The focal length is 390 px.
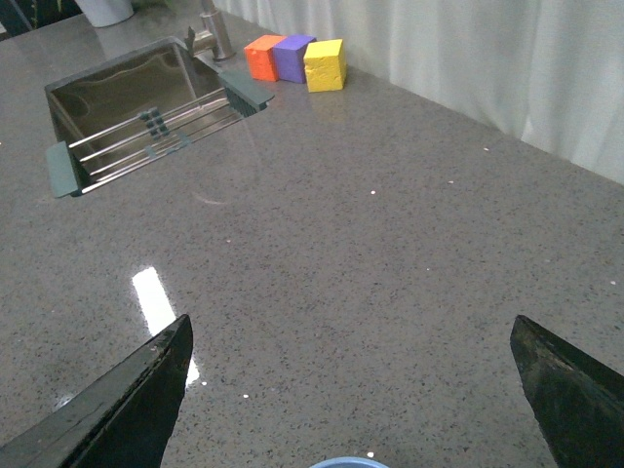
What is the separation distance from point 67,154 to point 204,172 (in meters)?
0.277

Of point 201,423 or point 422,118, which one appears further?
point 422,118

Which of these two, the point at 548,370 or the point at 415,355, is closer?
the point at 548,370

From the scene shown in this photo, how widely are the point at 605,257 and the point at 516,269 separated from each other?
0.081 metres

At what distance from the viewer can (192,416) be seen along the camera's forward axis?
314mm

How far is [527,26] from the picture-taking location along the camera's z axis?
0.420 meters

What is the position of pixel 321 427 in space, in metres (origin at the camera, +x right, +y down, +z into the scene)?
(0.007, 0.143, 0.293)

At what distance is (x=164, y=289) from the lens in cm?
41.5

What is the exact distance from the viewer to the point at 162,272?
432 mm

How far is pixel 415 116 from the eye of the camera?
57.3 cm

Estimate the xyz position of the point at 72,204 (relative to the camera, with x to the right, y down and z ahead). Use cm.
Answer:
(-34.8, -5.0, 55.9)

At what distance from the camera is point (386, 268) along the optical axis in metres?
0.388

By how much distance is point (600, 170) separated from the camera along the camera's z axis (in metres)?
0.438

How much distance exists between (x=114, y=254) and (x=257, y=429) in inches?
11.34

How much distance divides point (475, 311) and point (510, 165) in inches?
8.82

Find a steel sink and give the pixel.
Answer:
(137,93)

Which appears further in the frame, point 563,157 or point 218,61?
point 218,61

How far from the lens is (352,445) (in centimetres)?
28.1
